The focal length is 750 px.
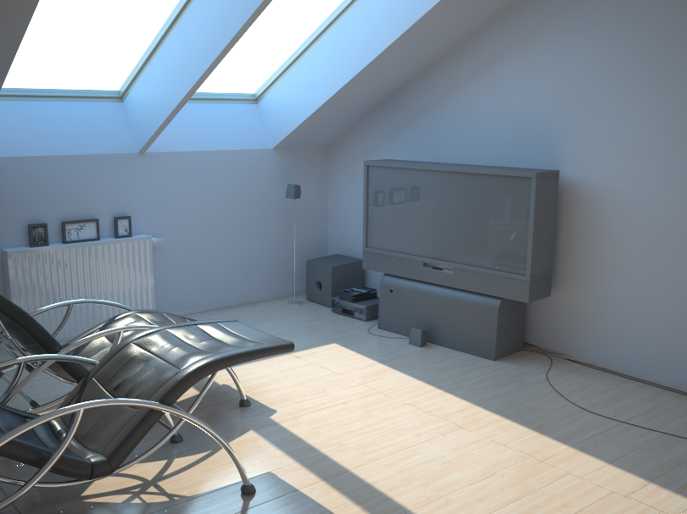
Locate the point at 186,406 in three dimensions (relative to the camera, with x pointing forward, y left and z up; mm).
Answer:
(4798, 1011, -959)

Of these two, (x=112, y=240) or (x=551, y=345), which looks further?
(x=112, y=240)

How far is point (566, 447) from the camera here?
167 inches

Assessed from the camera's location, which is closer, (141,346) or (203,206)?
(141,346)

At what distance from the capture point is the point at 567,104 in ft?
18.2

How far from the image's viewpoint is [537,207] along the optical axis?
5.40m

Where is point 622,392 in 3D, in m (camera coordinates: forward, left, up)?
(5.10, -1.89, -0.92)

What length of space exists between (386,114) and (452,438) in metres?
3.58

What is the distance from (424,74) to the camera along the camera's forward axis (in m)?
6.59

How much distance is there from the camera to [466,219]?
5.82m

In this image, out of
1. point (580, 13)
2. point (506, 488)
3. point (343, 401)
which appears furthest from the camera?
point (580, 13)

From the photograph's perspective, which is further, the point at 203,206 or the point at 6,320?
the point at 203,206

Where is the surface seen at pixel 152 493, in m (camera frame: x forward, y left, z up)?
(3.69, 0.95, -1.17)

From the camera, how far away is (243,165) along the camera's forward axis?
712 cm

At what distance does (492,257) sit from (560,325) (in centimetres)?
76

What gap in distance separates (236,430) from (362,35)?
3.40m

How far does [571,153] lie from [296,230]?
303cm

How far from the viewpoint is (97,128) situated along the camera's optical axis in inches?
248

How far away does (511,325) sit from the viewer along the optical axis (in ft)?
19.1

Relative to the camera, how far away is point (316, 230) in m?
7.80

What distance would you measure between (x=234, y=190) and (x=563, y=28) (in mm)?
3235

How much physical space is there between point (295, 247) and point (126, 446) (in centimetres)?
450

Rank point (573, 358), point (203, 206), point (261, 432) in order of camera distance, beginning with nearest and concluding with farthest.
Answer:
point (261, 432), point (573, 358), point (203, 206)
